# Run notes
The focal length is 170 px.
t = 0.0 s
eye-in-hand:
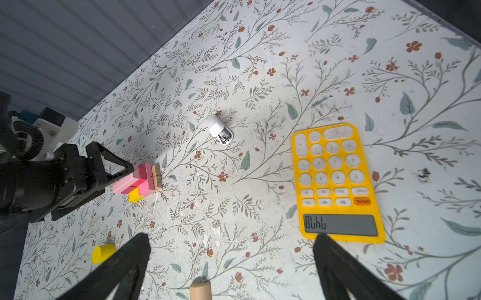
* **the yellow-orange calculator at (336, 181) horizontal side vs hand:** Right.
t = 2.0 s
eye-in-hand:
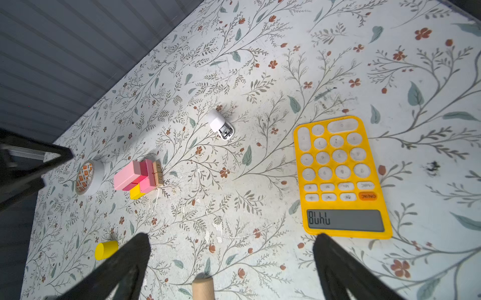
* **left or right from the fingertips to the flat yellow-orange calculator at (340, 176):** Right.
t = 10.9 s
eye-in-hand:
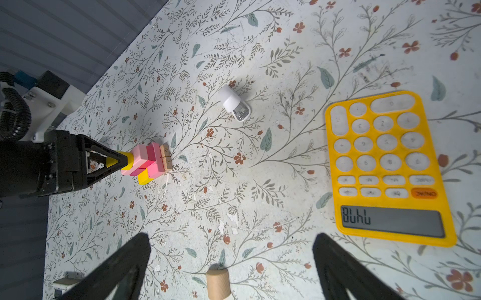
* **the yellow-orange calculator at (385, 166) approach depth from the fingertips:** 3.1 in.
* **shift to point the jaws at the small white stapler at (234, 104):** 0.2 in to the right; 1.2 in up.
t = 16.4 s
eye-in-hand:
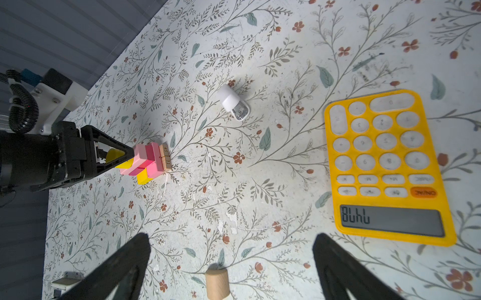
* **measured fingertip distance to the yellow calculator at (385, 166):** 6.9 in.
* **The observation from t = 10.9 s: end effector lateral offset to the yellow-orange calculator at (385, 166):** 6.2 in to the right.
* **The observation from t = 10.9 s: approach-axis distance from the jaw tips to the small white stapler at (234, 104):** 7.0 in.
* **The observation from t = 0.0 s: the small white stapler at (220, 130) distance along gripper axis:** 8.2 in.
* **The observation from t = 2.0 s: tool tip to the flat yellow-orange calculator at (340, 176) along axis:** 4.2 in.
